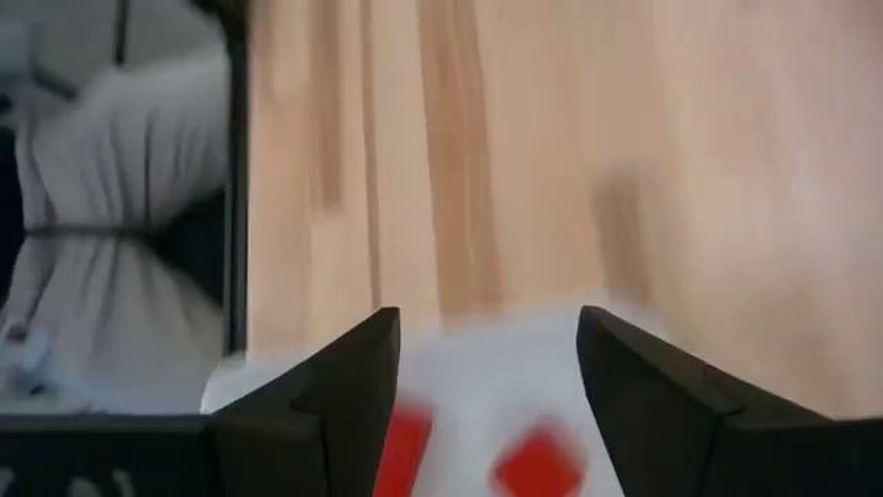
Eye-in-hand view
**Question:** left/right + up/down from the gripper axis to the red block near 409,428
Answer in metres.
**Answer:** Left 0.031 m, down 0.115 m.

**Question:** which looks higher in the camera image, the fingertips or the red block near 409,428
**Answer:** The fingertips.

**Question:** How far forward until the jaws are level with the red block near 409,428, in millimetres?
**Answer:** Approximately 92 mm.

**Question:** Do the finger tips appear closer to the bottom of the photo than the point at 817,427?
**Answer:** No.

